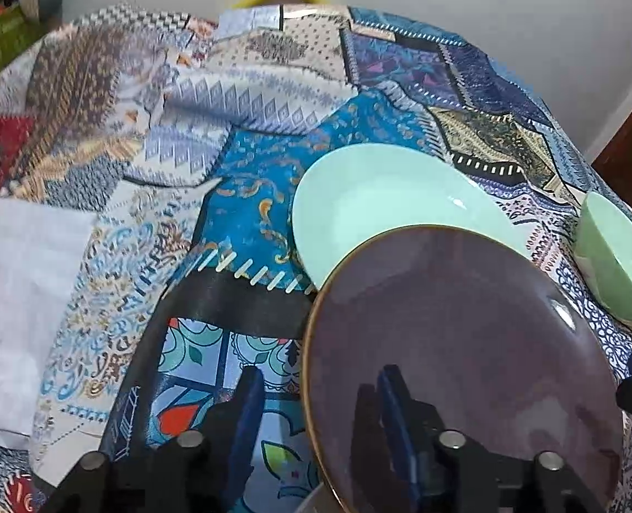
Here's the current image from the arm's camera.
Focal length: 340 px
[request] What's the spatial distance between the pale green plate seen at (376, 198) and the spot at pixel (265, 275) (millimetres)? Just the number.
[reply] 105
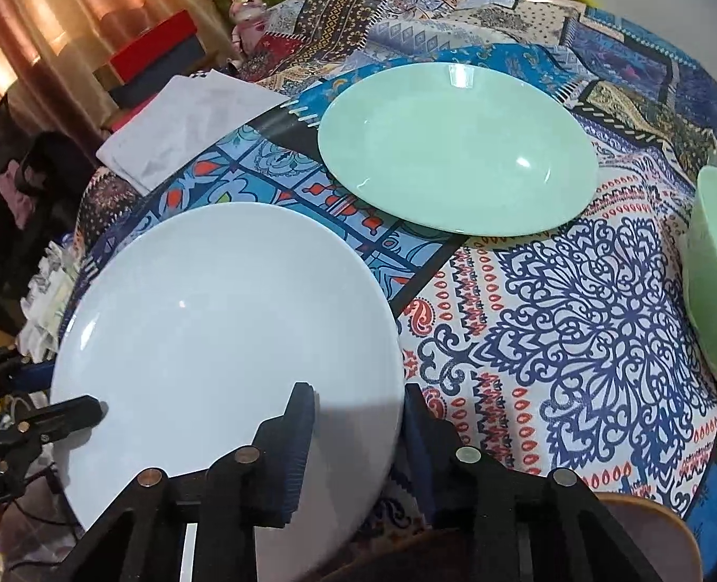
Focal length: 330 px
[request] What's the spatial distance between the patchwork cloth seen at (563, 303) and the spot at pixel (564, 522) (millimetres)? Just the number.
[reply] 101
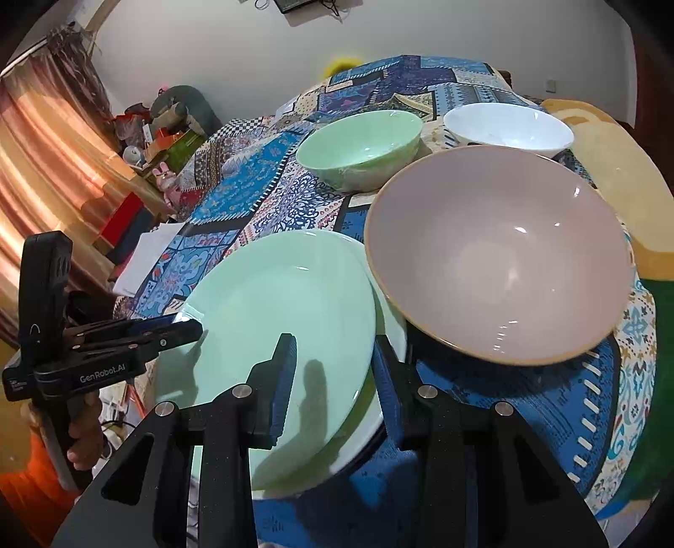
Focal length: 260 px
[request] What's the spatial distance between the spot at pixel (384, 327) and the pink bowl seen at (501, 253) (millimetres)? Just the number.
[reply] 103
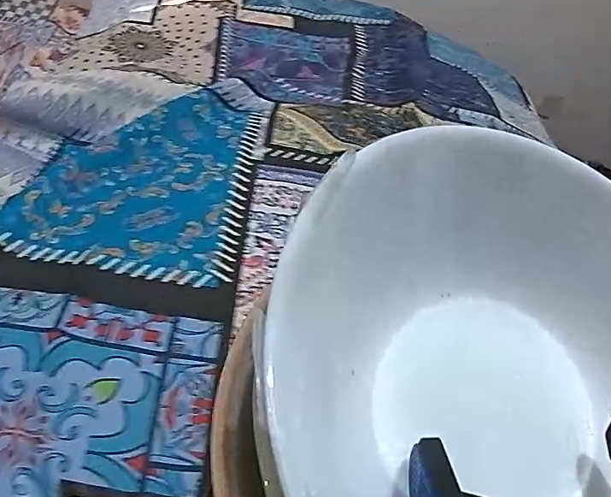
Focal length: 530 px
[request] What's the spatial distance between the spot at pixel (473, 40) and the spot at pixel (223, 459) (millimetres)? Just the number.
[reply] 1796
